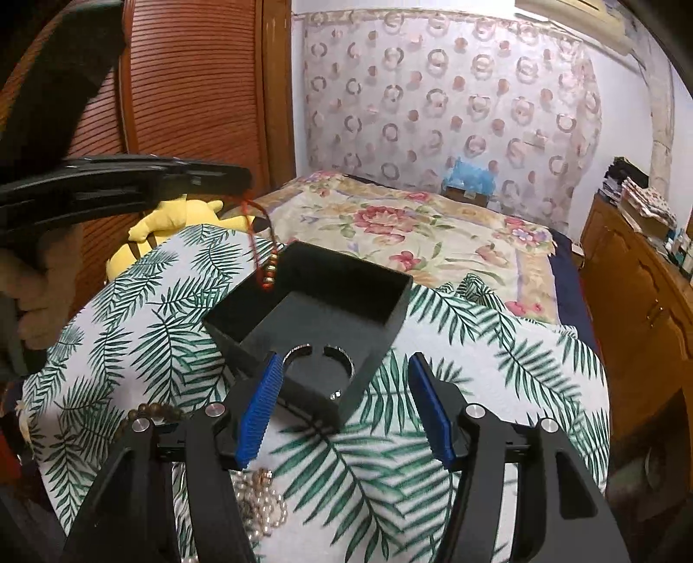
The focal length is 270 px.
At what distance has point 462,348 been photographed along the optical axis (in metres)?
0.232

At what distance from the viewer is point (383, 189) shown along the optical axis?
4.392 feet

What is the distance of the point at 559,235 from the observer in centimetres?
98.7

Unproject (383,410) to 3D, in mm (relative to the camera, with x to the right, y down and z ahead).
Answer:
(29, 91, 192)

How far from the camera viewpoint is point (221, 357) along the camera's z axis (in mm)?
229

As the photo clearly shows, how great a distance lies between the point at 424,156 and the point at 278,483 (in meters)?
2.046

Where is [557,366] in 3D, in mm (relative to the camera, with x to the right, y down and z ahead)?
(217, 76, 202)

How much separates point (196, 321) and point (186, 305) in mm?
35

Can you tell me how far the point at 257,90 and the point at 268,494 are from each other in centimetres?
145.1

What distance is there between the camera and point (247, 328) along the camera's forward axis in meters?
0.241

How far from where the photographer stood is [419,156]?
5.739 ft

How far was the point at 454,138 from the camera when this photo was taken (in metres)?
1.556

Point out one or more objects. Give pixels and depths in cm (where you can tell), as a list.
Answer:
- black open box [392,321]: 19.9 cm
- red cord bracelet [265,264]
- silver bangle [343,355]
- palm-leaf cloth [143,312]: 27.2 cm
- pearl necklace [260,505]
- wooden bead bracelet [152,412]

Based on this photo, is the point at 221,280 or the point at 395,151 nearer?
the point at 221,280

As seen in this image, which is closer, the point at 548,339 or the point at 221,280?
the point at 548,339

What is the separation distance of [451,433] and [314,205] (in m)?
1.199

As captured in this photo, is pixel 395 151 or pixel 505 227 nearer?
pixel 505 227

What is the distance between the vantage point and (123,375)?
202mm
